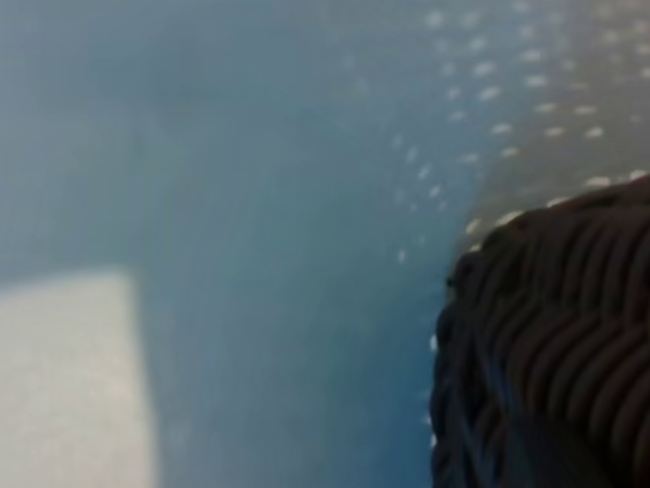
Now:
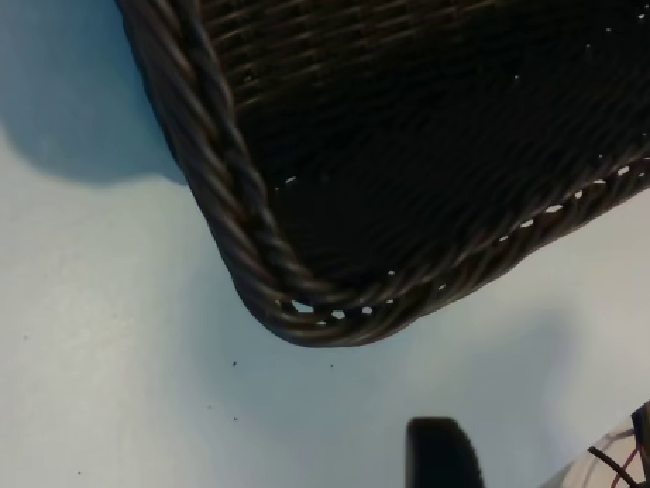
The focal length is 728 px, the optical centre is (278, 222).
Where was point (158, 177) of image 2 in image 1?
out of view
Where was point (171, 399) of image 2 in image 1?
out of view
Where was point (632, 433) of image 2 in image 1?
out of view
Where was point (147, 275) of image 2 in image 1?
out of view
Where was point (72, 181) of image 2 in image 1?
out of view
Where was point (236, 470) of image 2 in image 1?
out of view
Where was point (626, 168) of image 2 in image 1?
out of view
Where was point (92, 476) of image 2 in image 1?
out of view
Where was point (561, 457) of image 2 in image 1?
out of view
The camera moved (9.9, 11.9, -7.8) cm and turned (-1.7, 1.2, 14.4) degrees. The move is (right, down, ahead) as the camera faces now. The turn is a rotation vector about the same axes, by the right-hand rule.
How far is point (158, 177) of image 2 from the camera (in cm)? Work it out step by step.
Match in image 1: out of view, so can't triangulate
Depth by eye ~ 24.1 cm
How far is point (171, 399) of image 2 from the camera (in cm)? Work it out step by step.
Match in image 1: out of view, so can't triangulate
Depth by eye ~ 26.0 cm
